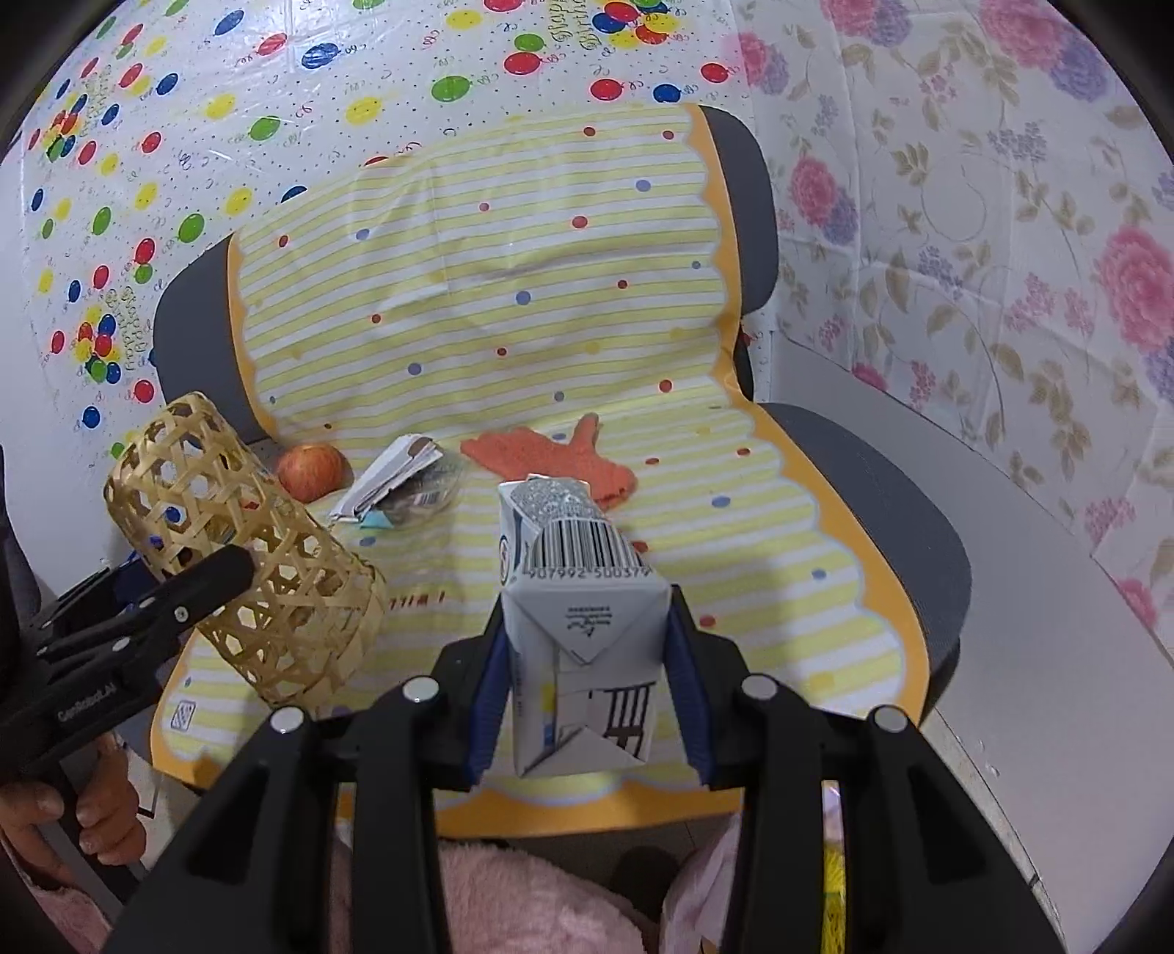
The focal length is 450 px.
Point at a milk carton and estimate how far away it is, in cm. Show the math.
Location: (585, 607)
Edge pixels: (506, 629), (666, 617)
Size in pixels = √((666 − 506)² + (629 − 617)²) = 160 px
Real size ≈ 3.8 cm
Distance = focal length × real size / size in pixels = 450 × 3.8 / 160 = 10.7 cm
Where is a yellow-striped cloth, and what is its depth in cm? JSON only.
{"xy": [540, 273], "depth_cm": 40.6}
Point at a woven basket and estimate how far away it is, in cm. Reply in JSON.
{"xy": [315, 577], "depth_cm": 16.7}
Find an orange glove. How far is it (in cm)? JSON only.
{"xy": [515, 455], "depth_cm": 41.8}
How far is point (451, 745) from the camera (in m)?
0.067
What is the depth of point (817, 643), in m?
0.218
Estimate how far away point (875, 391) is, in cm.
54.5
